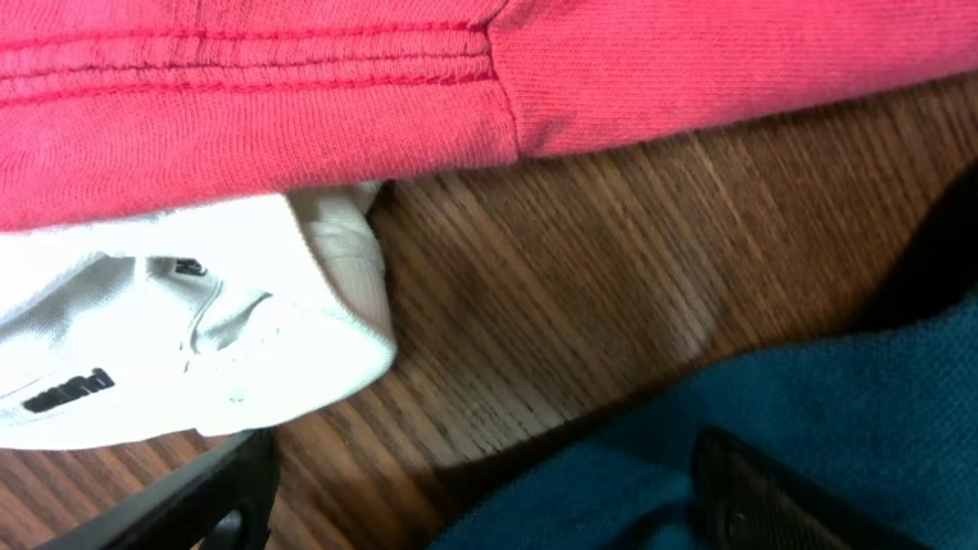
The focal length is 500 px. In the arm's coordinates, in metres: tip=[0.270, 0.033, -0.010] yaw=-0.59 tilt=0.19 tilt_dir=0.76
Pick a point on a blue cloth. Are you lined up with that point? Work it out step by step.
Blue cloth: pixel (853, 405)
Spot straight below the gripper: (482, 441)
Error right in the image ≈ 0.067 m
Error up in the image ≈ 0.012 m
Image right, in the arm's axes = (cos(yaw), sin(yaw)) = (cos(-0.59), sin(-0.59)) = (0.831, -0.556)
Image up, in the arm's axes = (-sin(yaw), cos(yaw)) = (0.556, 0.831)
Move = error right × image right + error up × image up = 0.067 × (0.831, -0.556) + 0.012 × (0.556, 0.831) = (0.062, -0.027) m
Target = tip + move = (0.270, 0.033) + (0.062, -0.027) = (0.332, 0.006) m
Length of the move = √(0.062² + (-0.027)²) = 0.068 m
Lined up (within 0.02 m)? 0.068 ≥ 0.02, so no
